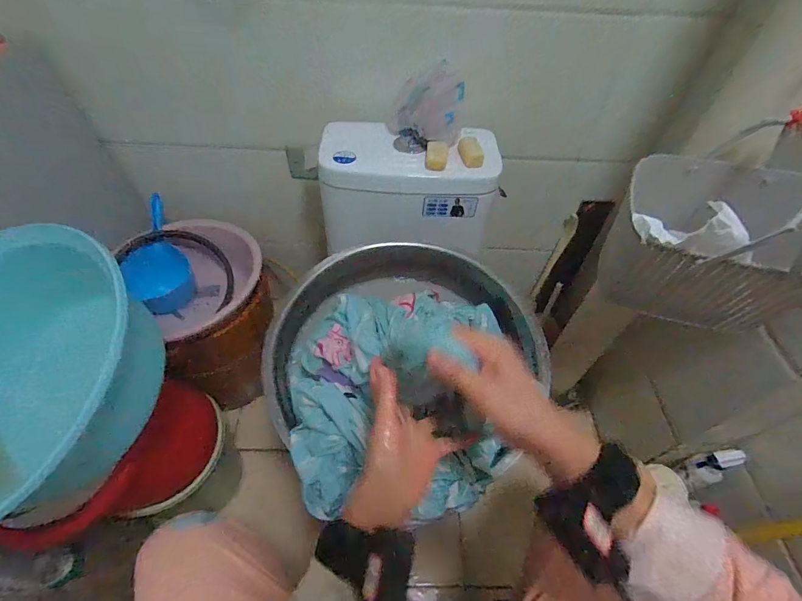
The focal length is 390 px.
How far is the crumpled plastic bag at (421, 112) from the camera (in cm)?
76.6
